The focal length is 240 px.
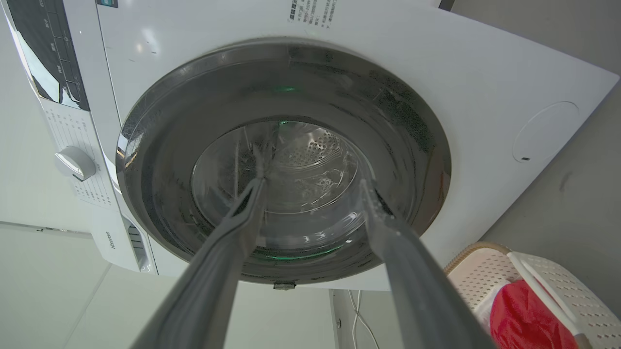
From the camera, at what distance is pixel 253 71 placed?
9.14 inches

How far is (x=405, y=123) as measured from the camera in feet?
0.918

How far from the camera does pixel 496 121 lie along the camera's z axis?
1.154ft

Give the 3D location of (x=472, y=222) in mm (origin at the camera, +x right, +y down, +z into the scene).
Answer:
(345, 107, 494)

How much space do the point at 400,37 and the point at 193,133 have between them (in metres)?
0.268

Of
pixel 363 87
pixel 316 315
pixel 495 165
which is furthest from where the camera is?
pixel 316 315

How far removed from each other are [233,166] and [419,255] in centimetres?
34.8

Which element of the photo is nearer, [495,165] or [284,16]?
[284,16]

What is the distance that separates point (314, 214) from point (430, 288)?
42.9 cm

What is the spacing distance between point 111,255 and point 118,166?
338 mm

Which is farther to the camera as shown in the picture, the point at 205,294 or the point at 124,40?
the point at 124,40

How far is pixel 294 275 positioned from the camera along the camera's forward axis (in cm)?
50.8

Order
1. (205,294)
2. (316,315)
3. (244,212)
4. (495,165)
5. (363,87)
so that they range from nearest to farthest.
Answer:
(205,294) → (244,212) → (363,87) → (495,165) → (316,315)

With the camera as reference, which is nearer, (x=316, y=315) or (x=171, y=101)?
(x=171, y=101)

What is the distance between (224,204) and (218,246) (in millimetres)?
375

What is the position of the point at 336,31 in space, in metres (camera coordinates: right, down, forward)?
(0.031, -0.155, 0.261)

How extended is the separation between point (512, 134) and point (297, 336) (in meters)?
1.264

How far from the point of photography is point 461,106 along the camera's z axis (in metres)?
0.330

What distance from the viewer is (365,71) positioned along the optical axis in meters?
0.235

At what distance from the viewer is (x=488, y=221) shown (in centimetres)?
49.7

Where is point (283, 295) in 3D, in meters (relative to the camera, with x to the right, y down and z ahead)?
(-0.138, 0.671, 1.281)

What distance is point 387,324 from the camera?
0.903 metres

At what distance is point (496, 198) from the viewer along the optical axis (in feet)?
1.502
